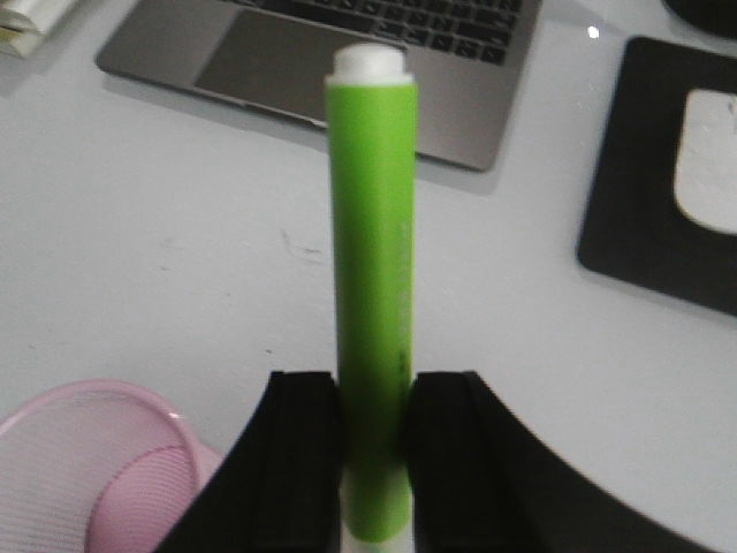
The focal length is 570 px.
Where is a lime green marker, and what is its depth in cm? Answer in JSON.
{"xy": [370, 91], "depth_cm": 8.2}
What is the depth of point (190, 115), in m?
0.412
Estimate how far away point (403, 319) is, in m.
0.099
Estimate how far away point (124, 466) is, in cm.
28.5
